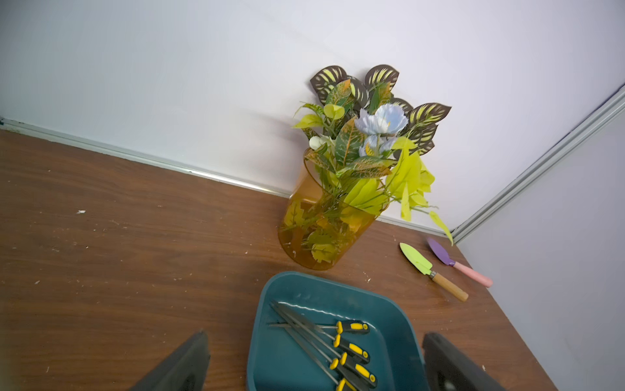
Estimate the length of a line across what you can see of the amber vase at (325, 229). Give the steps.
True size: about 13.9 cm
Opposite edges: (289, 199), (348, 248)
Size in the image = sqrt((348 - 289)^2 + (248 - 199)^2) = 77 px
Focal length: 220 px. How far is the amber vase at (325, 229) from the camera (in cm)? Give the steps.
Distance from the camera = focal length * true size / size in the image = 220 * 13.9 / 77 = 39.7 cm
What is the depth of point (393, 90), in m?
0.443
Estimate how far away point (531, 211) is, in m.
0.637
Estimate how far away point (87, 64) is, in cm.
34.9
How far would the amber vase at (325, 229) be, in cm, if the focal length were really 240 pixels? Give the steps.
Distance from the camera = focal length * true size / size in the image = 240 * 13.9 / 77 = 43.3 cm
